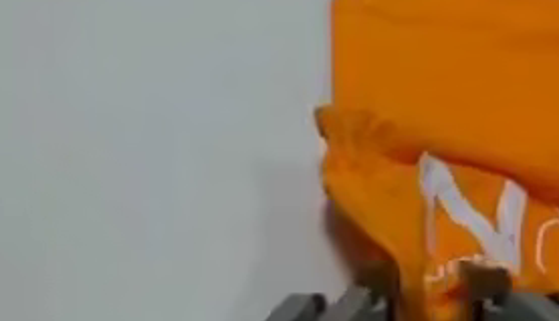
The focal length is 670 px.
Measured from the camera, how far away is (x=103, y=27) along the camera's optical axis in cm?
40.5

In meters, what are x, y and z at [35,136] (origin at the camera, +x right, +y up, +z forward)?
(-0.111, 0.012, 0.334)

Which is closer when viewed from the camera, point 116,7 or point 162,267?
point 162,267

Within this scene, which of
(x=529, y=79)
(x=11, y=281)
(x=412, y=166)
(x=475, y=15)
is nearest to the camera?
(x=11, y=281)

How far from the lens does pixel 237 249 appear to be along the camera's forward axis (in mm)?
287

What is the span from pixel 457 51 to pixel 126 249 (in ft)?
0.767

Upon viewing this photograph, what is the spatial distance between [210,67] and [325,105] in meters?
0.075

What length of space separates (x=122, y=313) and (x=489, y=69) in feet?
0.826

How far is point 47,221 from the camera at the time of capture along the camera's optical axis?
11.67 inches

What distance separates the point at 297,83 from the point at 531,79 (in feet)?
0.473

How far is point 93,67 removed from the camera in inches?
14.76

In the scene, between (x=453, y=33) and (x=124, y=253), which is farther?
(x=453, y=33)

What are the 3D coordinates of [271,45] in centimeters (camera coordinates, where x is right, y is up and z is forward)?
(-0.4, 6.9, 40.1)

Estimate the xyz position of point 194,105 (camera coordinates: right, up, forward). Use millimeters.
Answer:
(-42, 28, 355)

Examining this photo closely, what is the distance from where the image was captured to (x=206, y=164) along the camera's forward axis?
324 millimetres

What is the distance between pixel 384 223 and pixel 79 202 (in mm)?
130

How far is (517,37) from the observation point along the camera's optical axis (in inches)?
16.47

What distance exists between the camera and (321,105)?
1.183 feet

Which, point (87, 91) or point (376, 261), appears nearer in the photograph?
point (376, 261)

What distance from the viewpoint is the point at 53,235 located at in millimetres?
291

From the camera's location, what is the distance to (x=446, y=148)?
12.94 inches

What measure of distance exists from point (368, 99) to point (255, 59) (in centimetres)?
7.2

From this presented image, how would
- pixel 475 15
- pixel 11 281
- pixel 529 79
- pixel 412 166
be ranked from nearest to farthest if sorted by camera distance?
1. pixel 11 281
2. pixel 412 166
3. pixel 529 79
4. pixel 475 15
